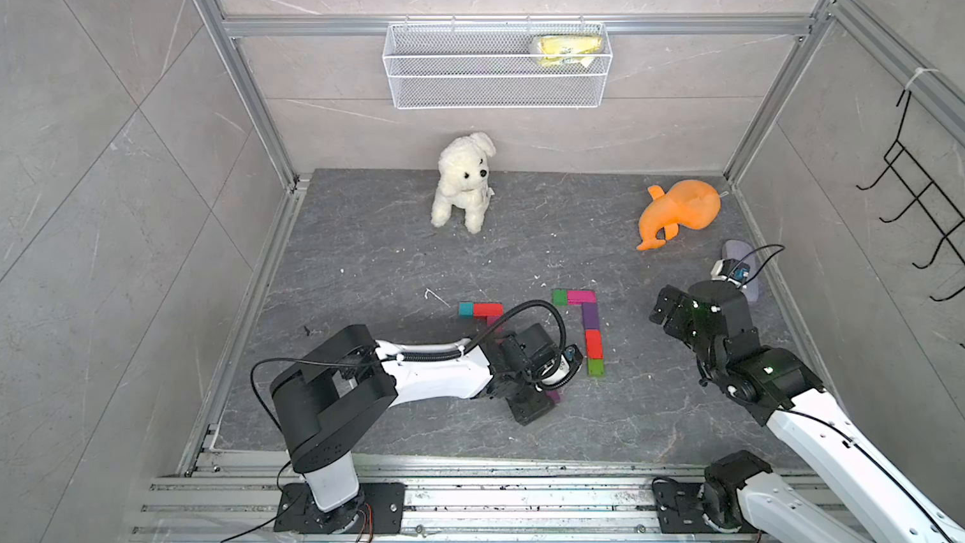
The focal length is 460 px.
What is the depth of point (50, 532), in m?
0.596
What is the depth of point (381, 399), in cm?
44.9
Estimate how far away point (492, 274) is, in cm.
104.8
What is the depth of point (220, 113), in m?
0.974
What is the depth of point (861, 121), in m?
0.861
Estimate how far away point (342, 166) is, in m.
1.252
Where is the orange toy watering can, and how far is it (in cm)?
(694, 204), 107.4 cm
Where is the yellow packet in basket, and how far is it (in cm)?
(556, 50), 86.6 cm
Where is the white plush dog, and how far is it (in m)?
(464, 173), 0.985 m
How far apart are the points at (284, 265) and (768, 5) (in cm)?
116.1
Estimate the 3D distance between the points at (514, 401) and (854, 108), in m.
0.825
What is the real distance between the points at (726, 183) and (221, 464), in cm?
130.4
